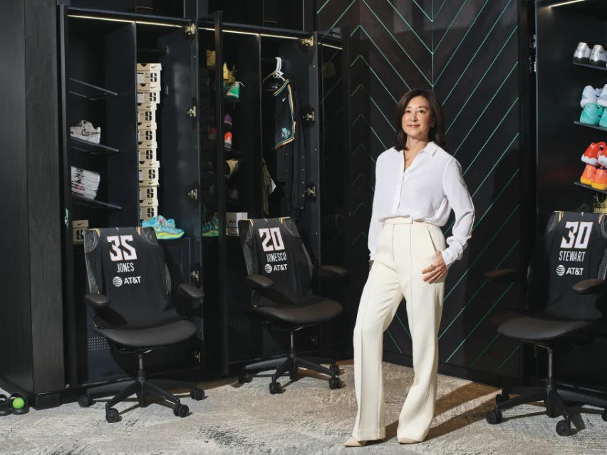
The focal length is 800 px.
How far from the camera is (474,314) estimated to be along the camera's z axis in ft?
16.9

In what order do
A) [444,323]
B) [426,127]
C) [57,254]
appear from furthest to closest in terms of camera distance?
[444,323], [57,254], [426,127]

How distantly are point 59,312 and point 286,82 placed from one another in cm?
213

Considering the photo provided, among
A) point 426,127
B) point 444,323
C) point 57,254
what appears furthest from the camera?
point 444,323

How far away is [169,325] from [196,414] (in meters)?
0.52

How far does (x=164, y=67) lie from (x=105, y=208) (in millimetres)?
993

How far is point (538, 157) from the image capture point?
481 centimetres

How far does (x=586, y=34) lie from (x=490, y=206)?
1.18 metres

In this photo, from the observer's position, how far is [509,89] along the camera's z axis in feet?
16.0

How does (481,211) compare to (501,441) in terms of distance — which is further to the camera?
(481,211)

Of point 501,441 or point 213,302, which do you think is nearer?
point 501,441

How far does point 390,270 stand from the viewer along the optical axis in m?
3.79

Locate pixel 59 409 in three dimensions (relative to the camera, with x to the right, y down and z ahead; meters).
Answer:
(-1.38, 1.03, 4.51)

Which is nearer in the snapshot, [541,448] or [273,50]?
[541,448]

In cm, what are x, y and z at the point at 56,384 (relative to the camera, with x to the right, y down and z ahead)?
(-141, 90, 457)

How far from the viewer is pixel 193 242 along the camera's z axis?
504 centimetres

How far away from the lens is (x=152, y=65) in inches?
200

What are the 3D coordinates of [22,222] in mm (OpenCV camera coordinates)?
(-1585, -28, 4507)

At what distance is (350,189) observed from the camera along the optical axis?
5.42 metres

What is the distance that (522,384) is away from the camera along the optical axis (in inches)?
192

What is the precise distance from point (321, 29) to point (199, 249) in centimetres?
180

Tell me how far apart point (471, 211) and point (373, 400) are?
3.28 ft

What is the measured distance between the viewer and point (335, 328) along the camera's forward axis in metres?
5.70
